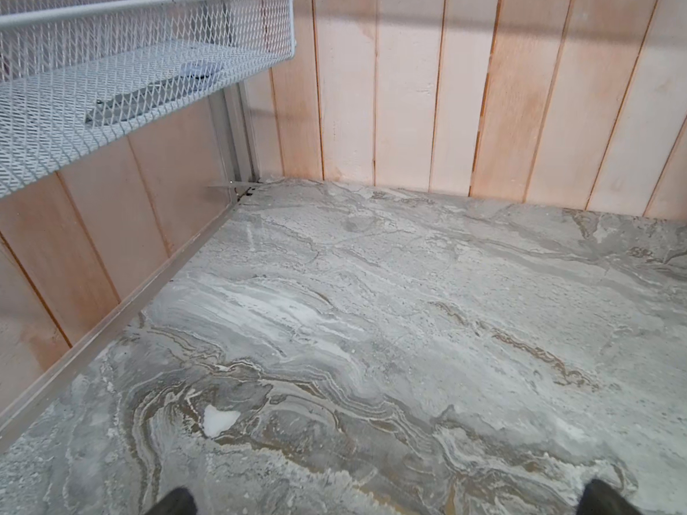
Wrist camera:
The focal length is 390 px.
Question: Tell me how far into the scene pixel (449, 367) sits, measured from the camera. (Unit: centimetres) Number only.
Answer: 24.5

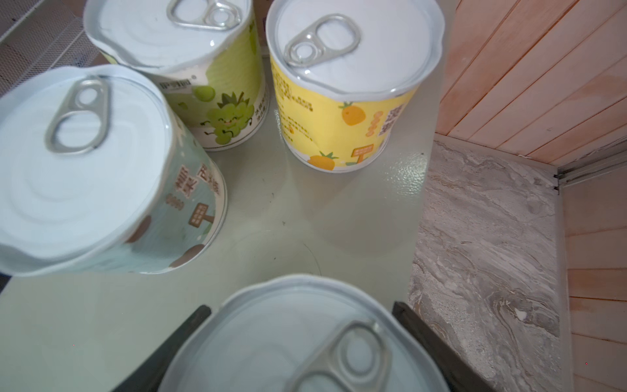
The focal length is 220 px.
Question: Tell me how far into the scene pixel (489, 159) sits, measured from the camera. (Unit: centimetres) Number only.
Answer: 52.4

